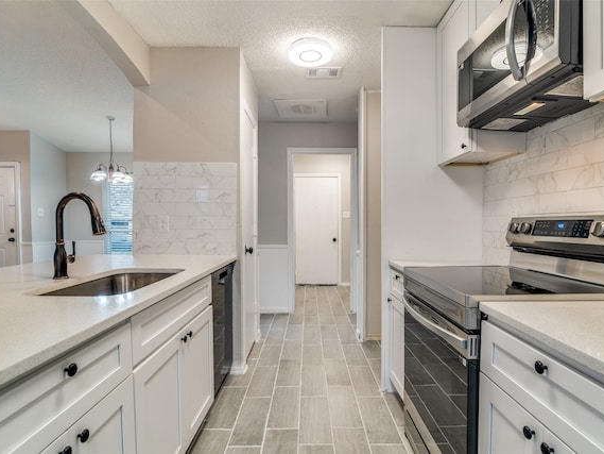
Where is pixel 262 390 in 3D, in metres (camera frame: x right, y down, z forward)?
(-0.26, 1.11, 2.17)

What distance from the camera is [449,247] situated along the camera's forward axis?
6.82 feet

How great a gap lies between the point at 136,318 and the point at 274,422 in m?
1.18

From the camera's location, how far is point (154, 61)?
7.92ft

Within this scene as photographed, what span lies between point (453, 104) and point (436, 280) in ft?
3.65

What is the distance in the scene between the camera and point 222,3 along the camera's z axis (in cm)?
190

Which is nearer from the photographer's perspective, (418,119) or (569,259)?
(569,259)

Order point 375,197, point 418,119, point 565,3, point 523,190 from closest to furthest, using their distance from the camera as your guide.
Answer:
point 565,3 → point 523,190 → point 418,119 → point 375,197

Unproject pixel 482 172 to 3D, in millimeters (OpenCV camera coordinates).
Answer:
(1192, -357, 2060)

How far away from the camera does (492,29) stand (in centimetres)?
133

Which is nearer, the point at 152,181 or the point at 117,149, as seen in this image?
the point at 152,181

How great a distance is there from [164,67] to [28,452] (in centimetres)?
246

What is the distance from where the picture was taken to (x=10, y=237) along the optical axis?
489 centimetres

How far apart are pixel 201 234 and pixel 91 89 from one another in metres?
2.23

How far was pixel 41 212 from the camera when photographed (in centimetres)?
517

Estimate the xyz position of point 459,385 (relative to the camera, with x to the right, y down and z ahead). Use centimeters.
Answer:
(54, 54, 108)

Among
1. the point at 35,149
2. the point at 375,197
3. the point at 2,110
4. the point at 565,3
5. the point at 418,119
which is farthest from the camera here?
the point at 35,149

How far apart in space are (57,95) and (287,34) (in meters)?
2.82

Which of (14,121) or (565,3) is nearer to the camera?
(565,3)

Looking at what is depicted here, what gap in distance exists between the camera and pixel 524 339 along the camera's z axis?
81cm

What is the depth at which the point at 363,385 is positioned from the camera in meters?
2.21

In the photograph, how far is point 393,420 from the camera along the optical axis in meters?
1.81

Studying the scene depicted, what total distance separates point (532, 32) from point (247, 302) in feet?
7.92
